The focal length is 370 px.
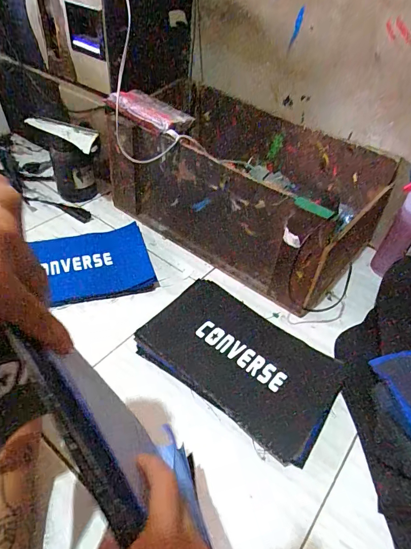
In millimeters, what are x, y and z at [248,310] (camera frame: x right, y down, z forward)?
(81, 69, 694)

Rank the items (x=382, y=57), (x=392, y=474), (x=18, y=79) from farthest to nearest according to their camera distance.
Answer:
(x=18, y=79) > (x=382, y=57) > (x=392, y=474)

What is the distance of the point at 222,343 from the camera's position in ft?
2.146

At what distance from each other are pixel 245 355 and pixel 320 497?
23.0 centimetres

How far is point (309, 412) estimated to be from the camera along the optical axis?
0.589 m

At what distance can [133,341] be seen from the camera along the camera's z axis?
2.155ft

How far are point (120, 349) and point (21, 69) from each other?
90.7cm

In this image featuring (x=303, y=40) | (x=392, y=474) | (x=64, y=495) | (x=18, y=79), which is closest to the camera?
(x=64, y=495)

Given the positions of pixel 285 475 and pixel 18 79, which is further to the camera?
pixel 18 79

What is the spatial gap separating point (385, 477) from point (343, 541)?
121 mm

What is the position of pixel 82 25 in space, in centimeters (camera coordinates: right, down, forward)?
(-28.5, -57.7, 84.9)

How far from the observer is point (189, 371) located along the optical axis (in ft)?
2.062

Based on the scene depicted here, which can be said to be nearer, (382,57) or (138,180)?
(382,57)

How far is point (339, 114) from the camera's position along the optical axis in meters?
0.846

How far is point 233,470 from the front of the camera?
0.533 m

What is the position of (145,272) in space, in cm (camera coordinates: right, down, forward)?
(-13.0, -0.4, 79.0)

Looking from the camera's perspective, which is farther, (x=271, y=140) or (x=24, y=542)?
(x=271, y=140)

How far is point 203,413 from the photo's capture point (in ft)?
1.926

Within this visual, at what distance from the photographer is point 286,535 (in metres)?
0.479

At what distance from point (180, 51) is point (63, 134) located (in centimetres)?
44.1

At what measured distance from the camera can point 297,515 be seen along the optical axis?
1.632 feet

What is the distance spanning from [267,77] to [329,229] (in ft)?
1.706

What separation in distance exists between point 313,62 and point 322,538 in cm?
91.9
